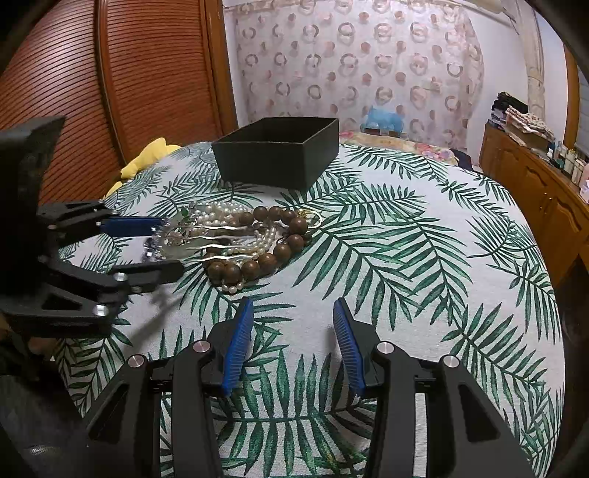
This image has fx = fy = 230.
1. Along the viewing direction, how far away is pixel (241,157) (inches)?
Its depth is about 9.7 inches.
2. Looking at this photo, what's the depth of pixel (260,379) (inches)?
It's roughly 4.4 inches from the lens.
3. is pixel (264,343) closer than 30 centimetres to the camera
Yes
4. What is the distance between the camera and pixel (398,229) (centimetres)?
Its depth is about 18.7 centimetres.
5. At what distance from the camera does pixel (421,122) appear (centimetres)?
I'd estimate 153.3 centimetres.
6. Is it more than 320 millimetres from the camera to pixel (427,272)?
No
